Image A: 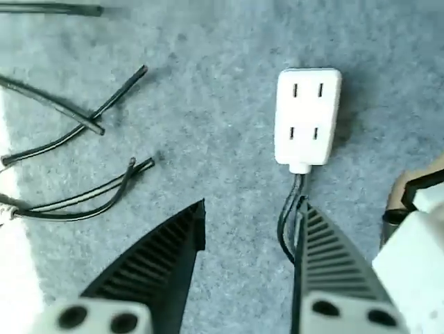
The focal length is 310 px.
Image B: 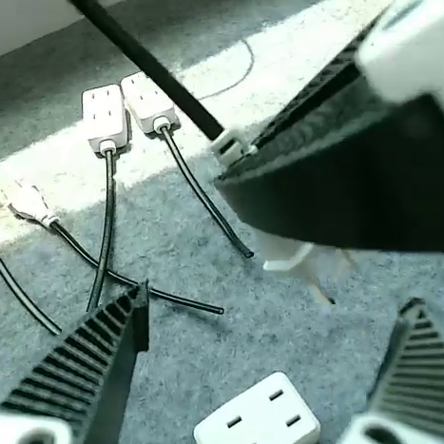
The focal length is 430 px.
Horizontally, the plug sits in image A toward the right.
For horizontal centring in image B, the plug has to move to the right.
